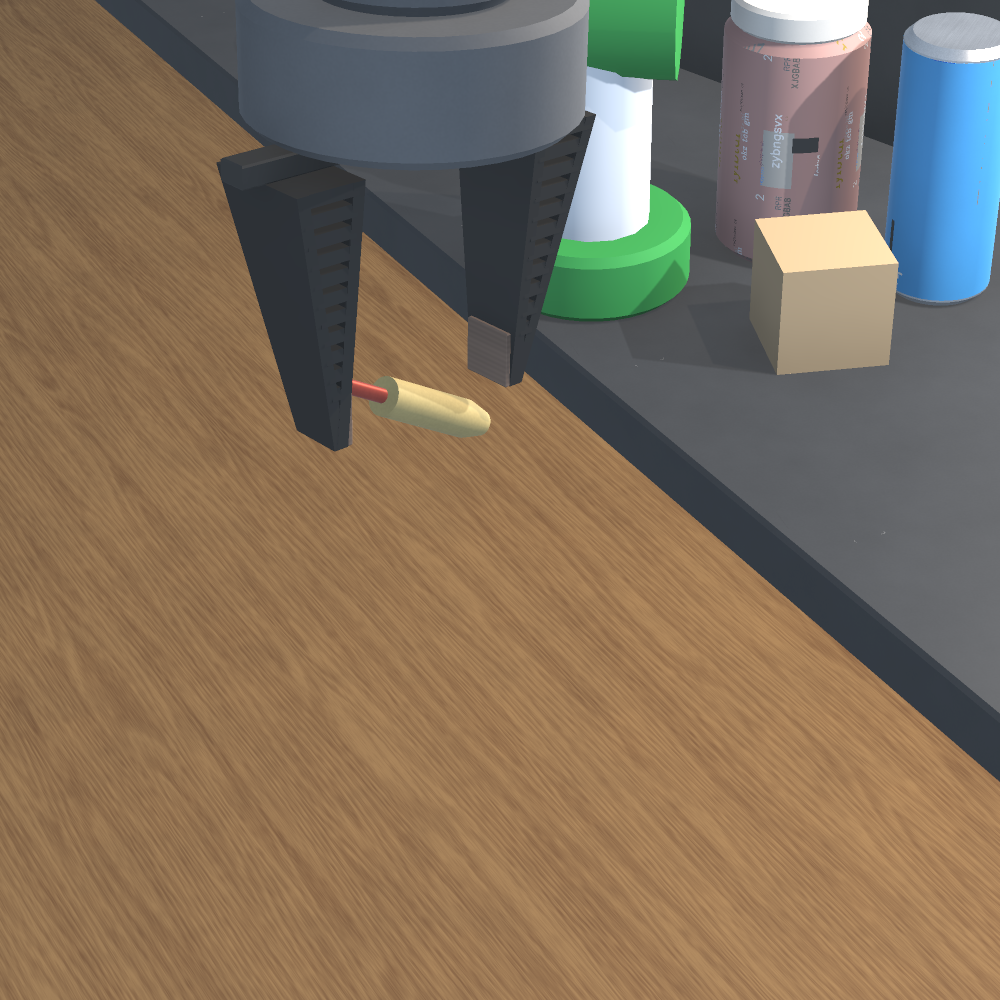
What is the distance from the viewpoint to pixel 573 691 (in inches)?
72.61

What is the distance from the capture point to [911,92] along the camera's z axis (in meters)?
1.06

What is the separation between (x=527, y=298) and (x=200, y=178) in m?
2.10

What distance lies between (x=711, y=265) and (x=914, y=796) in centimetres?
71.3

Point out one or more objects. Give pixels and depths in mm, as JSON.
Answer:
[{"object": "can", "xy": [946, 159], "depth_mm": 1062}, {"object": "cube", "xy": [822, 292], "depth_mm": 1037}]

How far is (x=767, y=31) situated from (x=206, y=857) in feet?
2.82

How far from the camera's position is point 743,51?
1.09 m

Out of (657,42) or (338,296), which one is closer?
(338,296)

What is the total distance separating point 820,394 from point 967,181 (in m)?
0.13

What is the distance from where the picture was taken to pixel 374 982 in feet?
5.19

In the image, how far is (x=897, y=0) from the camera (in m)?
1.22

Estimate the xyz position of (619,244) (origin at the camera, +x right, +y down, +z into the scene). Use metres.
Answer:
(0.058, -0.124, 1.094)

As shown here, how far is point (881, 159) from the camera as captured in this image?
1.25 m

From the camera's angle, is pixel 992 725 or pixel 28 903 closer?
pixel 992 725

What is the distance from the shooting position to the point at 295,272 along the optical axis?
0.53m

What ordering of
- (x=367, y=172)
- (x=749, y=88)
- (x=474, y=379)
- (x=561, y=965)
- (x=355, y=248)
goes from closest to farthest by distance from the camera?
(x=355, y=248) < (x=749, y=88) < (x=367, y=172) < (x=561, y=965) < (x=474, y=379)

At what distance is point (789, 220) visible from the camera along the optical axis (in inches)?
42.15

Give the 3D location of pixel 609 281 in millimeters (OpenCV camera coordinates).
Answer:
(53, -105, 1086)
